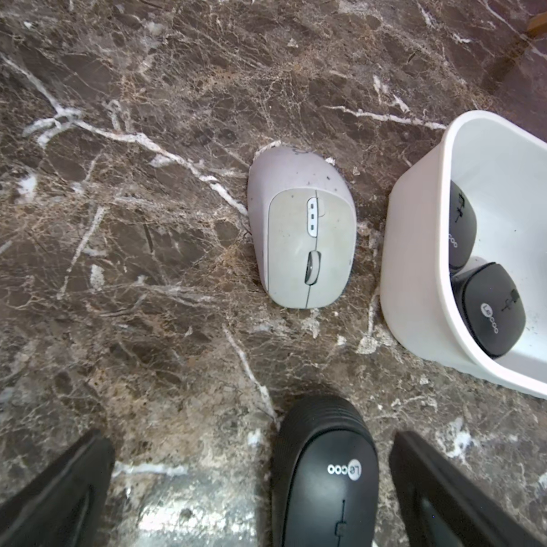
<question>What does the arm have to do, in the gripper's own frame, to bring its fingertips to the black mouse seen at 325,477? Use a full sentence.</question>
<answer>Using the gripper's own axes, the move from the fingertips to the black mouse seen at 325,477 is 3.8 centimeters to the right, 6.9 centimeters down and 3.2 centimeters forward.</answer>
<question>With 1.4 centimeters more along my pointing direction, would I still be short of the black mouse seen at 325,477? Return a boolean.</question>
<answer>True</answer>
